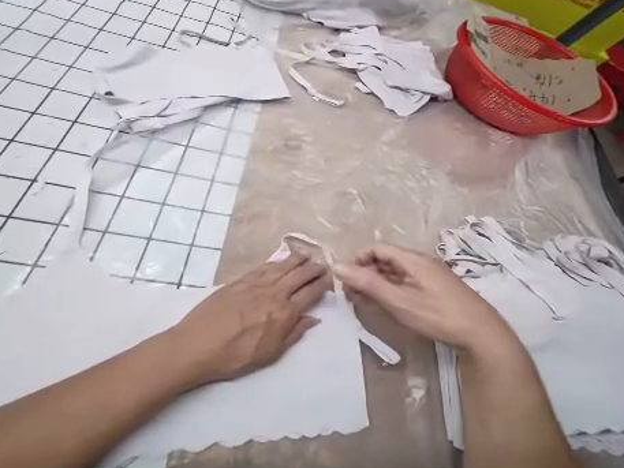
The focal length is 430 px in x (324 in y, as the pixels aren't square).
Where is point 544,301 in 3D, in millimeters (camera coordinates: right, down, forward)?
(217, 79, 429)

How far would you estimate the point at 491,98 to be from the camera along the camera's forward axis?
66.1 centimetres

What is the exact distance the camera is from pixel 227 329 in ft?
1.14

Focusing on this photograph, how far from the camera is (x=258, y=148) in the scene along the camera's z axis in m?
0.48

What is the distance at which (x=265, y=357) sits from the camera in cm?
36.6

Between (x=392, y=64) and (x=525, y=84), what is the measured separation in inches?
11.20

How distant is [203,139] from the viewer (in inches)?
18.33

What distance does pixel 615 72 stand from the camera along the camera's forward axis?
1.76 m

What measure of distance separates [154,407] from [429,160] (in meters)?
0.46

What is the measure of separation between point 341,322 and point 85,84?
414mm

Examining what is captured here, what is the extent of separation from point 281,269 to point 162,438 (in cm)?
17.5

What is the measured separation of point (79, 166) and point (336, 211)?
262 mm

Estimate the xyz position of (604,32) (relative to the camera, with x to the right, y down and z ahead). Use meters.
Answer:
(1.117, -1.014, 1.491)

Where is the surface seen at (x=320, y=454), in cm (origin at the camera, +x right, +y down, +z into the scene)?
(0.6, 21.8, 38.3)

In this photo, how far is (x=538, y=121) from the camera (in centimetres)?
68.8

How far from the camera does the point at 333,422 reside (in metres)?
0.39

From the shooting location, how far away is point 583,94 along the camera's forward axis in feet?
2.31
